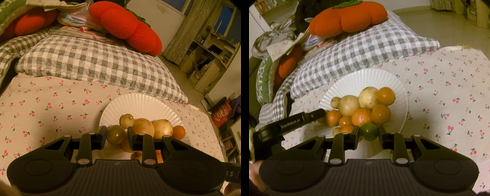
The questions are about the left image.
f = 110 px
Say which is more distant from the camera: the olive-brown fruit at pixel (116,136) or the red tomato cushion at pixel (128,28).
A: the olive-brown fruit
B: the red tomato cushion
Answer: B
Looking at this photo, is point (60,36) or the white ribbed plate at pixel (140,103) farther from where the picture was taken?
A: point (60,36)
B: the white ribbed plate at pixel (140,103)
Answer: A
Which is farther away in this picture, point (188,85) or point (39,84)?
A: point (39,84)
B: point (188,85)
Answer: B
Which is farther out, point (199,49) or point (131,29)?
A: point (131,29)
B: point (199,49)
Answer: B
